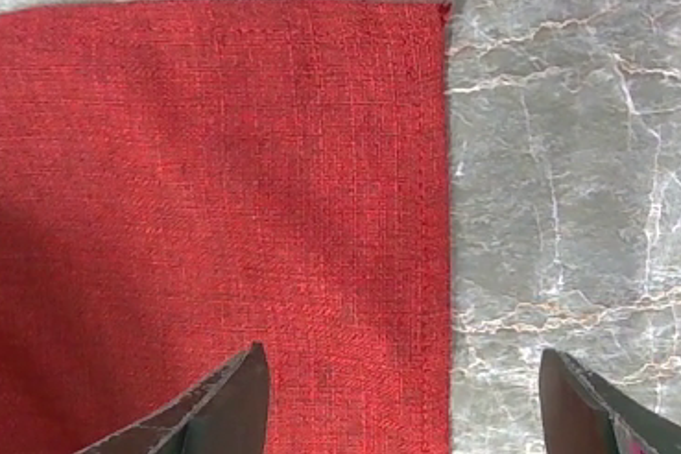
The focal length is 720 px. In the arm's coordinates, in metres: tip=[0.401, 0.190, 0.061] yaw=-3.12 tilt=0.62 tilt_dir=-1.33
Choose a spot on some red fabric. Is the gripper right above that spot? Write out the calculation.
Red fabric: pixel (85, 200)
Where the gripper would land: (430, 301)
Offset right in the image ~ -0.095 m
Offset up in the image ~ 0.026 m
Image right, in the arm's axes = (cos(yaw), sin(yaw)) = (cos(-3.12), sin(-3.12)) = (-1.000, -0.022)
Image up, in the arm's axes = (-sin(yaw), cos(yaw)) = (0.022, -1.000)
Move = offset right * image right + offset up * image up = -0.095 * (-1.000, -0.022) + 0.026 * (0.022, -1.000) = (0.096, -0.024) m
Target = tip + move = (0.401, 0.190) + (0.096, -0.024) = (0.497, 0.166) m
Length of the move = sqrt(0.096**2 + (-0.024)**2) = 0.099 m
Lined up (within 0.02 m)? 0.099 >= 0.02, so no
